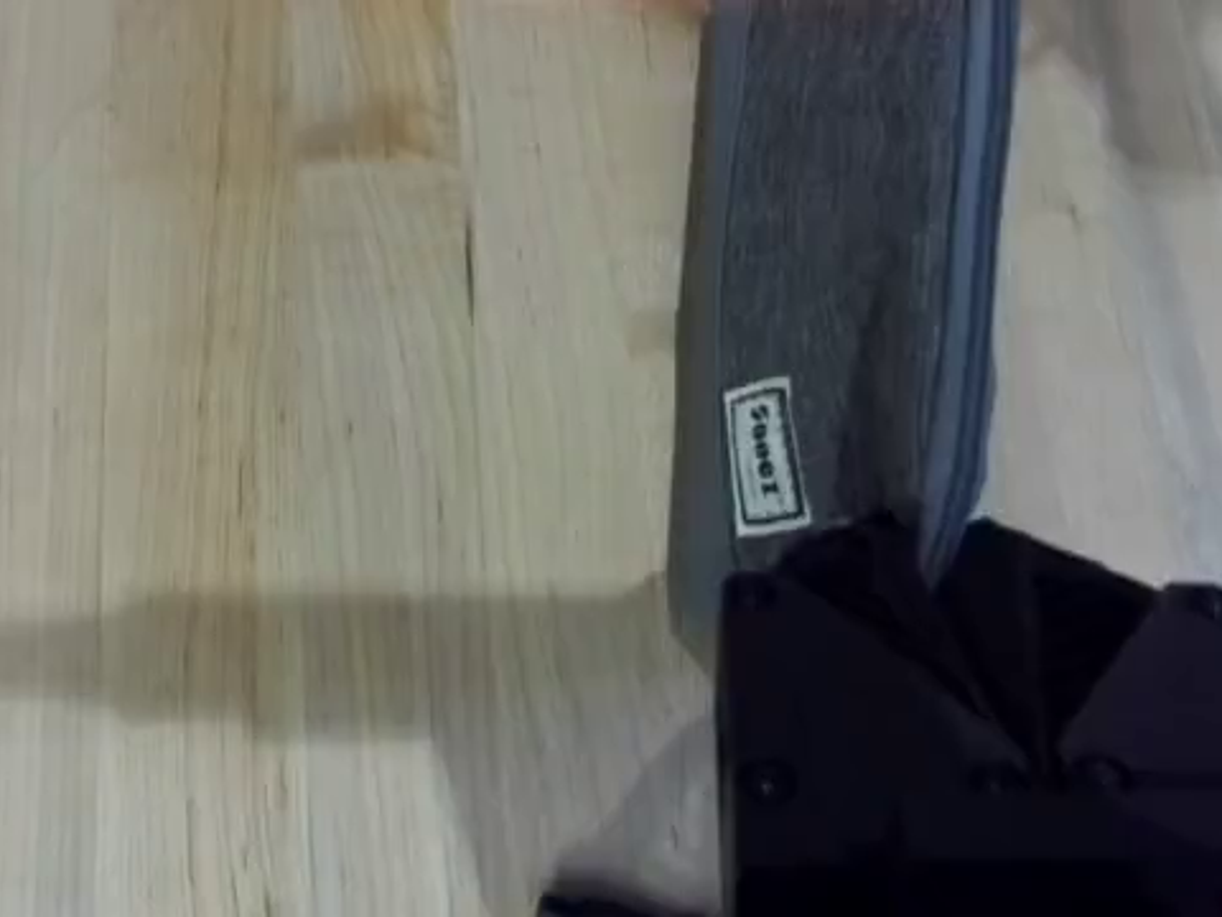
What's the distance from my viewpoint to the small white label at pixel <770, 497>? 23.1 centimetres, roughly.
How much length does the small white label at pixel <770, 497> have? My estimate is 3.7 centimetres.
